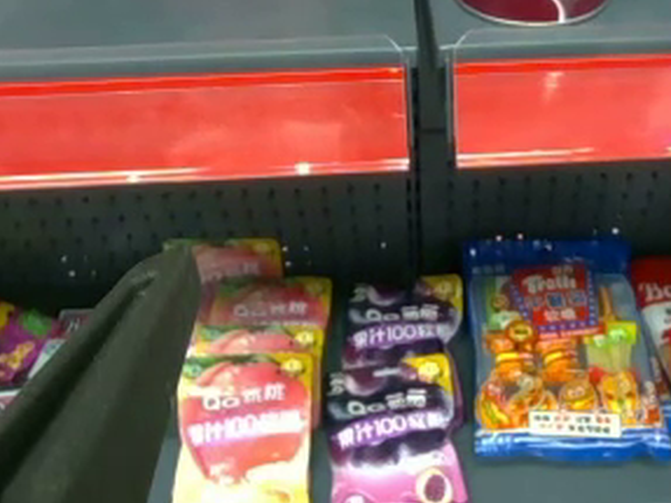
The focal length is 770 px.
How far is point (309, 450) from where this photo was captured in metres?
0.653

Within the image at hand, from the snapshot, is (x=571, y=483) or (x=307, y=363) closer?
(x=571, y=483)

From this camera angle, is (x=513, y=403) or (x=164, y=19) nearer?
(x=164, y=19)

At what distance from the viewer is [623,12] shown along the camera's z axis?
32.6cm

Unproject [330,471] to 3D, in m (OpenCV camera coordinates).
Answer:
(-0.002, 0.183, 0.637)

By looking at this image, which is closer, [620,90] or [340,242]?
[620,90]

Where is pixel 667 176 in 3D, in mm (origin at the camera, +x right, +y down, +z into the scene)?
(332, -76, 739)

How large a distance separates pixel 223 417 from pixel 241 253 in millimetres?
191

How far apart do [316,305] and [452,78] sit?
1.477 feet

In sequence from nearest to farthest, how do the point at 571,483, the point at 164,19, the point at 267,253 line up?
the point at 164,19, the point at 571,483, the point at 267,253

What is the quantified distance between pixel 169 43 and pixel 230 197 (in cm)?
44.7

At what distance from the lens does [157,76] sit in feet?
1.123

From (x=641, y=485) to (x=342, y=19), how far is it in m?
0.460

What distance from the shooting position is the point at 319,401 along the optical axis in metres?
0.688

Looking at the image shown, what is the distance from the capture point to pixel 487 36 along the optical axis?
0.321 metres

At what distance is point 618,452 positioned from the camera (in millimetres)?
606

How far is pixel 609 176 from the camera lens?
29.31 inches

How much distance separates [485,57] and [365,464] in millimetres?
405

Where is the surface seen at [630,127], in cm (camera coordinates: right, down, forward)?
(12.9, -5.4, 32.6)

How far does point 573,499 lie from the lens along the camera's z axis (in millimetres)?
595

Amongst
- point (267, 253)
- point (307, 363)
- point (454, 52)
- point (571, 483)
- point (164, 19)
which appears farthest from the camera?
point (267, 253)

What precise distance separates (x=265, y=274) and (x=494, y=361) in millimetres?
255

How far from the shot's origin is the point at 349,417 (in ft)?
2.192
